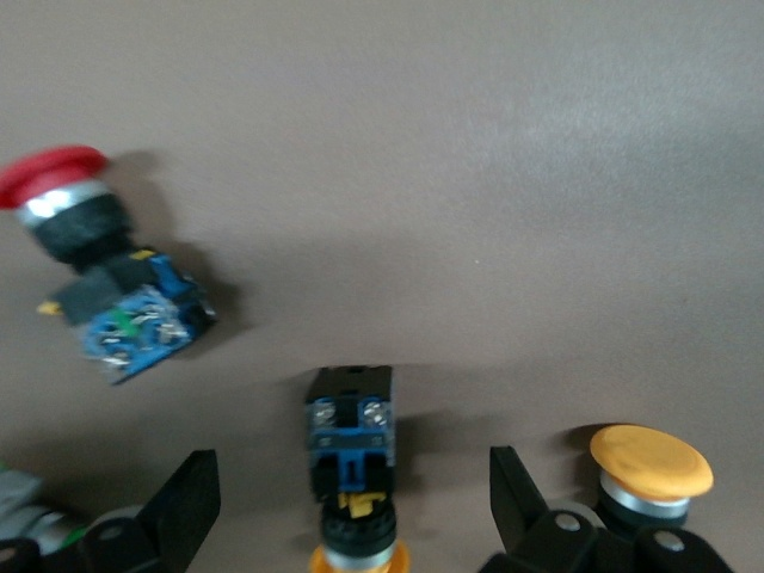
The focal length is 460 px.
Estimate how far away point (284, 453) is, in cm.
19.4
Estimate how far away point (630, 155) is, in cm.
16.9
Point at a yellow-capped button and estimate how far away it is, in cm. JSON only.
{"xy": [352, 448], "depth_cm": 15.5}
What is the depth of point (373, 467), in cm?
15.6
